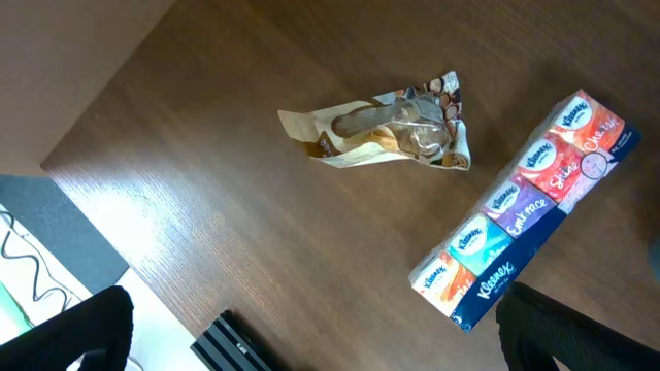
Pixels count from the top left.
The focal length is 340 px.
Q1. Say the depth of the brown snack packet. Use centimeters.
A1. approximately 36.8 cm

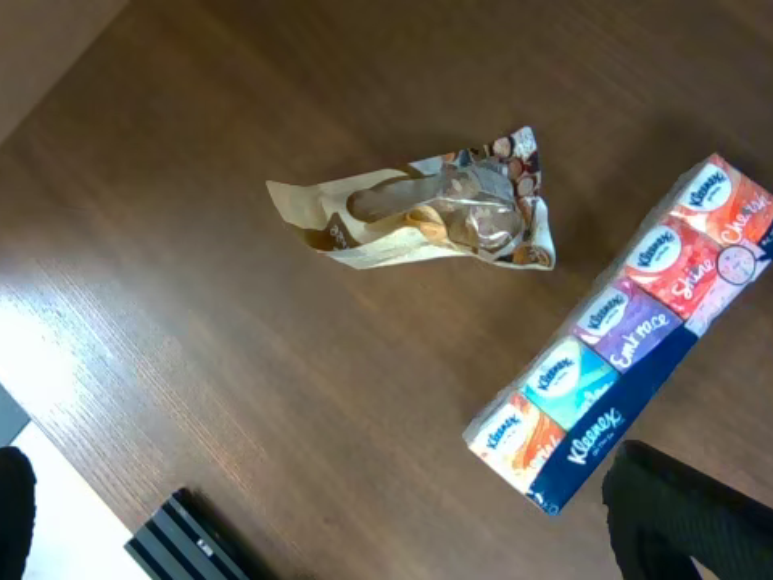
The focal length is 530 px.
Q2. Say the depth of the beige snack packet. Use centimeters.
A2. approximately 38.6 cm

